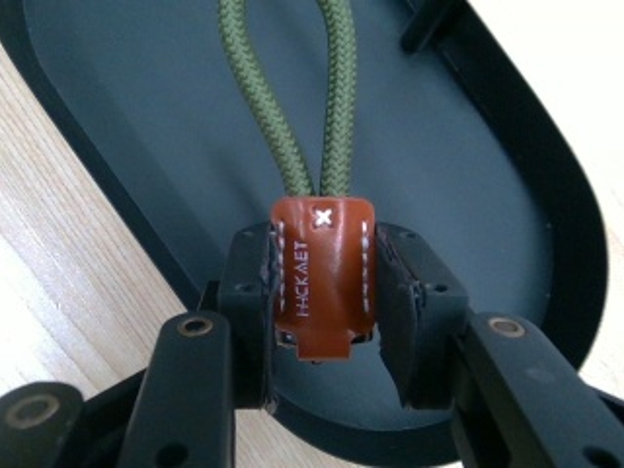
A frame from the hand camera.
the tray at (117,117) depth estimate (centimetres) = 18
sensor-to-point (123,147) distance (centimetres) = 18
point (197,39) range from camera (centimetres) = 18
